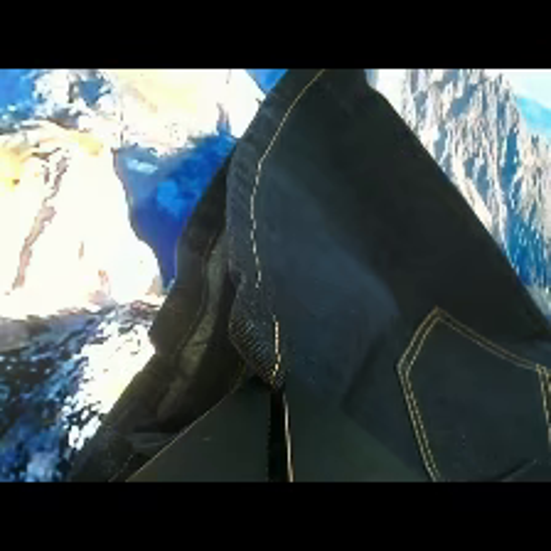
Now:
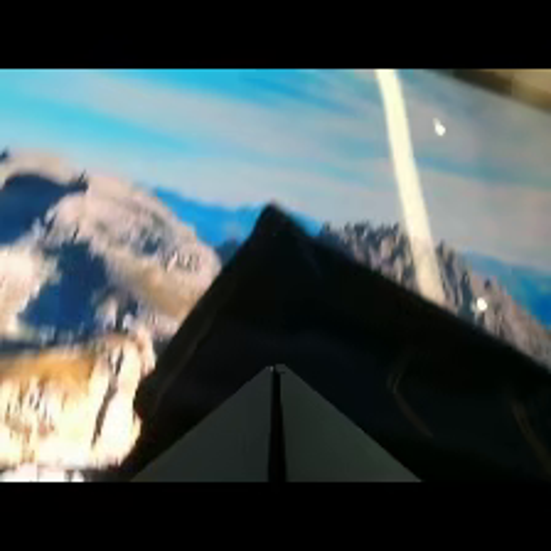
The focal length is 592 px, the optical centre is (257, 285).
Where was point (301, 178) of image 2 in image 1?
out of view
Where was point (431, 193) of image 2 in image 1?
out of view
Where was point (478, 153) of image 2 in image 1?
out of view
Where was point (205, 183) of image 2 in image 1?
out of view
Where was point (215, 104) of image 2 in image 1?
out of view
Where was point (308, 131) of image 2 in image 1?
out of view
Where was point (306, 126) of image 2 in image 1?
out of view
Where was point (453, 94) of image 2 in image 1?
out of view
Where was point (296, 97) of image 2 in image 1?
out of view
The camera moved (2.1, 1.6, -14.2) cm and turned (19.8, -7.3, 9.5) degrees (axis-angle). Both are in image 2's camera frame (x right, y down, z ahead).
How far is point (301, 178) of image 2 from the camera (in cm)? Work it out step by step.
Match in image 1: out of view, so can't triangulate
Estimated depth ≈ 55.7 cm
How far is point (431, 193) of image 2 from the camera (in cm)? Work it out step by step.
Match in image 1: out of view, so can't triangulate
Estimated depth ≈ 62.3 cm
